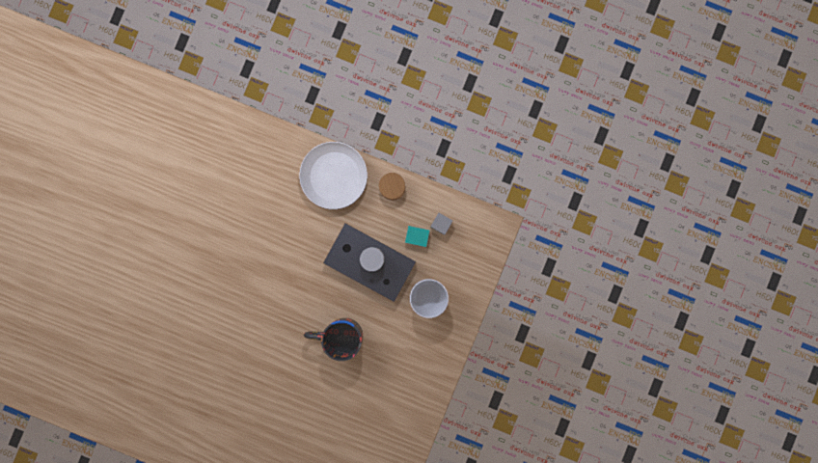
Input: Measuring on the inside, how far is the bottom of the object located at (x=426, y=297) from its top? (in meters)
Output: Around 0.060 m
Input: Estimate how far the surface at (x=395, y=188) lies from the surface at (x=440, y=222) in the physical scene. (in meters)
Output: Around 0.101 m
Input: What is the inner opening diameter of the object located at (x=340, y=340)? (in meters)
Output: Around 0.065 m
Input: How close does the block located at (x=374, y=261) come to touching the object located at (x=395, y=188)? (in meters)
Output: Around 0.076 m
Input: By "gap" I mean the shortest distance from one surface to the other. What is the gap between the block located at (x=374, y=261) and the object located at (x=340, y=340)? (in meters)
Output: Around 0.066 m
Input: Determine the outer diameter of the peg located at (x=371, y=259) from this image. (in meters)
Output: Around 0.042 m
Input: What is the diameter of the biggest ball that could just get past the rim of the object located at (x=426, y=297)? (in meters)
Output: Around 0.065 m
